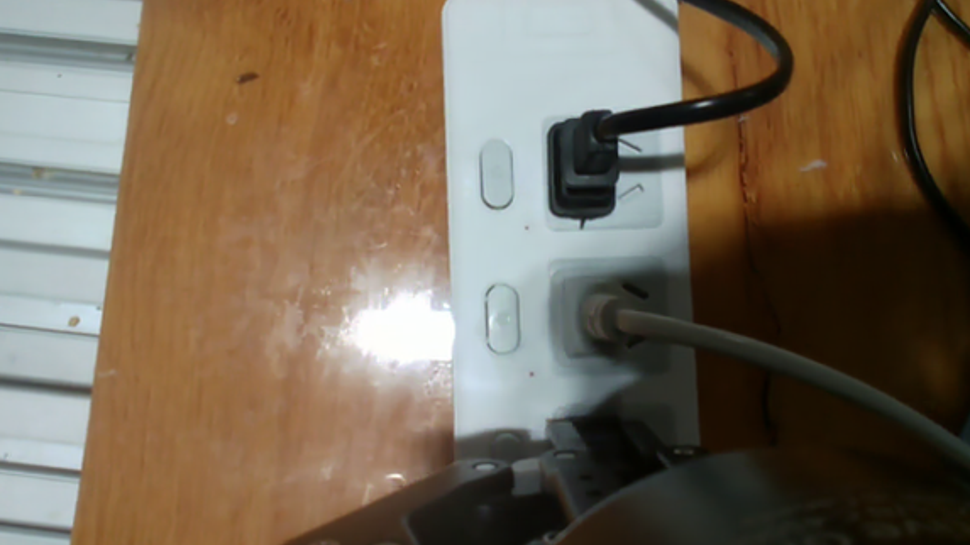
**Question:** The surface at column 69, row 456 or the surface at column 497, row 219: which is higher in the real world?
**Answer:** It's the surface at column 497, row 219.

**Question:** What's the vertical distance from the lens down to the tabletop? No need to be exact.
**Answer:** The camera is at 10 inches.

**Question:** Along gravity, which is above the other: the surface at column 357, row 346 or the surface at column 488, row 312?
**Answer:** The surface at column 488, row 312 is higher.

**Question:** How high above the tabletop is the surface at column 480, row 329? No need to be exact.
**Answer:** It's 2 inches up.

